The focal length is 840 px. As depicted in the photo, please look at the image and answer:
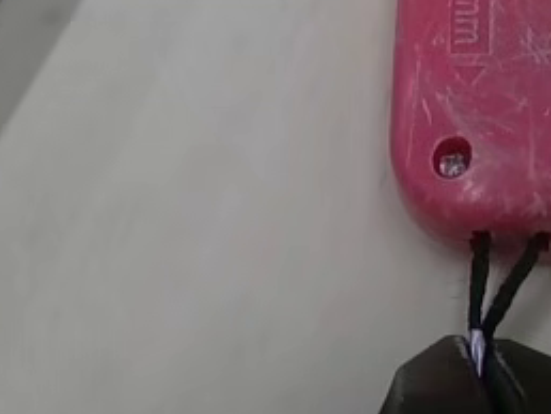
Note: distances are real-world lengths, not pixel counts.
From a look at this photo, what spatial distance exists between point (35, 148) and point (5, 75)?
0.014m

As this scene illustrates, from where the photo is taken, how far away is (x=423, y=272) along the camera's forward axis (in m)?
0.107

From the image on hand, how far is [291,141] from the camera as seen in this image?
0.120m

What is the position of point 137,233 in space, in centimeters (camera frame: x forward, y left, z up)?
(11.8, 1.8, -0.4)

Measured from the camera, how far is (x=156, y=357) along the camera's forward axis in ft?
0.359

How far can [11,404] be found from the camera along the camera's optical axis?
4.34 inches

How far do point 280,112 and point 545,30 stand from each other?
40 mm

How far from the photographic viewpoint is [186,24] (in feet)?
0.437

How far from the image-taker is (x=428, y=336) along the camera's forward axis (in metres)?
0.103

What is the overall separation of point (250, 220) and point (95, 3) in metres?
0.046

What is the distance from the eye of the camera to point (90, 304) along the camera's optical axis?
11.5 centimetres

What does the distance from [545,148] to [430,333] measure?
0.091 ft

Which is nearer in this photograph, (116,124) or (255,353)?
(255,353)

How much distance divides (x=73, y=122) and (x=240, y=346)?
44 millimetres

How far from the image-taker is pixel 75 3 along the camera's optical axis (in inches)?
5.45

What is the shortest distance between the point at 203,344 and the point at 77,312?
1.8cm

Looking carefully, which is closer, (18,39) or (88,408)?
(88,408)

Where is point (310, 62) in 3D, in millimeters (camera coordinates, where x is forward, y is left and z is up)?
(126, -5, 21)

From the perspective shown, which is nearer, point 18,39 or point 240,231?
point 240,231

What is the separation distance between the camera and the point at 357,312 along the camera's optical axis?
0.107 m

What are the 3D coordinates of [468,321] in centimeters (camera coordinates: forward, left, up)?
(9.9, -2.3, -1.4)
